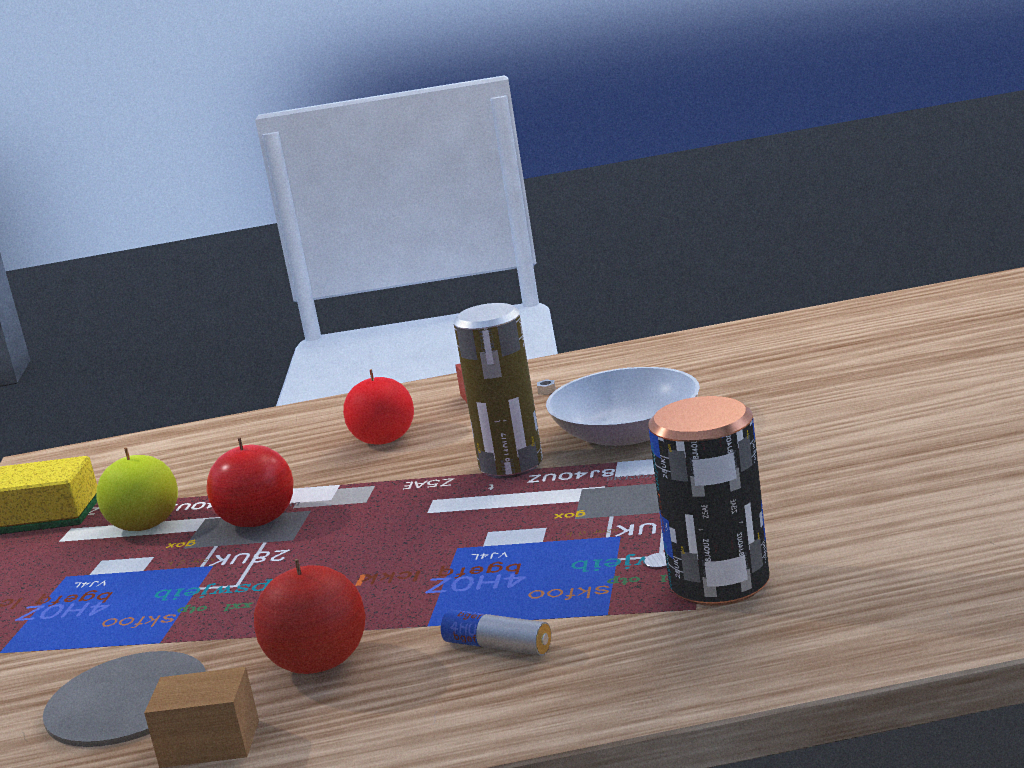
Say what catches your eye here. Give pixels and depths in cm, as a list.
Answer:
- coin (656,561): 102.0 cm
- can (709,499): 92.4 cm

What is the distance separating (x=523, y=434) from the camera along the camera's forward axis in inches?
46.65

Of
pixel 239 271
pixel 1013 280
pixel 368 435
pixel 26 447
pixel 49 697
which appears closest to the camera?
pixel 49 697

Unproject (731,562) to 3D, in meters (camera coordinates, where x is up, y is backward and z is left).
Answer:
(-0.113, -0.940, -0.139)

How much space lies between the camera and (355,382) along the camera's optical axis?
2312mm

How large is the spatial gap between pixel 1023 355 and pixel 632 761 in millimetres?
623

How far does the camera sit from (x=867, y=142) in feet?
17.621

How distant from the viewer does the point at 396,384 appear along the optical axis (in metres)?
1.297

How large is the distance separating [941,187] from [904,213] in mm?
292

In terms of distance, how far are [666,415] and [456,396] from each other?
475mm

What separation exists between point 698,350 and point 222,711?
686 mm

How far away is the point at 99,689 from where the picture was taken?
967 millimetres

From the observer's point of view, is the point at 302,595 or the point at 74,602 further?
the point at 74,602

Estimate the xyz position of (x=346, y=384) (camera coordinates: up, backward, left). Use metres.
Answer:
(-0.001, -2.310, 0.257)

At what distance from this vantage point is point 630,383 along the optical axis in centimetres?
129.4

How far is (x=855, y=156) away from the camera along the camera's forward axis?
519.7cm

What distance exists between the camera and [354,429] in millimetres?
1290

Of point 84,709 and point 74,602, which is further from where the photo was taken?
point 74,602
